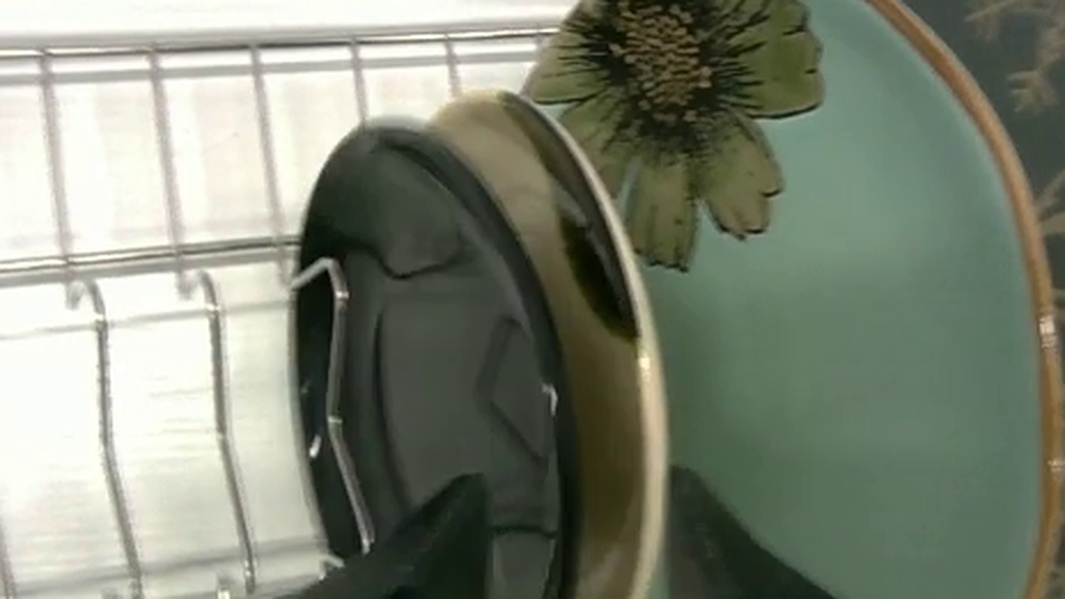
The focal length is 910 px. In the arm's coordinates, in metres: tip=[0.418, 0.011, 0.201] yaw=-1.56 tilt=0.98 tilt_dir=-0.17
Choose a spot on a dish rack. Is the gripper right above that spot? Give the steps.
Dish rack: pixel (115, 83)
Where the gripper would land: (540, 481)
Offset right in the image ≈ -0.116 m
Offset up in the image ≈ 0.124 m
Image right, in the arm's axes = (cos(yaw), sin(yaw)) = (cos(-1.56), sin(-1.56)) = (0.011, -1.000)
Image up, in the arm's axes = (-sin(yaw), cos(yaw)) = (1.000, 0.011)
Move = offset right × image right + offset up × image up = -0.116 × (0.011, -1.000) + 0.124 × (1.000, 0.011) = (0.123, 0.117) m
Target = tip + move = (0.418, 0.011) + (0.123, 0.117) = (0.541, 0.128) m
Length of the move = √(0.123² + 0.117²) = 0.170 m
Lined up (within 0.02 m)? 0.170 ≥ 0.02, so no
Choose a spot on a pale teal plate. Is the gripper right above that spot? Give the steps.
Pale teal plate: pixel (811, 168)
Where the gripper would land: (540, 481)
Offset right in the image ≈ 0.058 m
Offset up in the image ≈ 0.065 m
Image right, in the arm's axes = (cos(yaw), sin(yaw)) = (cos(-1.56), sin(-1.56)) = (0.011, -1.000)
Image up, in the arm's axes = (-sin(yaw), cos(yaw)) = (1.000, 0.011)
Move = offset right × image right + offset up × image up = 0.058 × (0.011, -1.000) + 0.065 × (1.000, 0.011) = (0.066, -0.057) m
Target = tip + move = (0.418, 0.011) + (0.066, -0.057) = (0.484, -0.046) m
Length of the move = √(0.066² + (-0.057)²) = 0.087 m
Lined up (within 0.02 m)? 0.087 ≥ 0.02, so no
